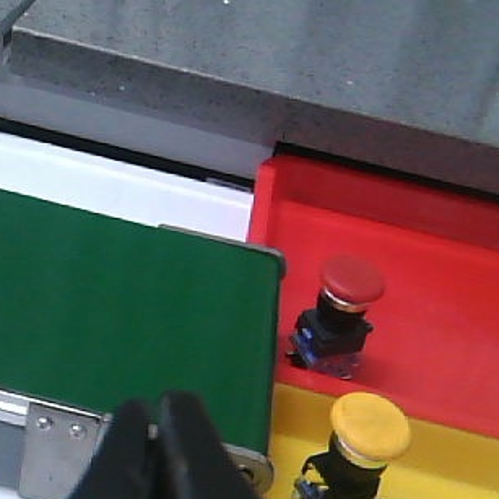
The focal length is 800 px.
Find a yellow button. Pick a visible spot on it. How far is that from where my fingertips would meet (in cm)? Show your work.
Where the fingertips would meet: at (173, 460), depth ≈ 11.7 cm
Yellow button: at (369, 423), depth ≈ 37.4 cm
Forward = object depth - fingertip depth = 37.4 - 11.7 = 25.7 cm
Right of the fingertips ≈ 9.8 cm
Down from the fingertips ≈ 5.3 cm
Straight-line distance = sqrt(forward^2 + right^2 + down^2) = sqrt(25.7^2 + 9.8^2 + 5.3^2) = 28.0 cm
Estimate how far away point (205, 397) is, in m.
0.380
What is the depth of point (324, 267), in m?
0.463
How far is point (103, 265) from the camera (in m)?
0.442
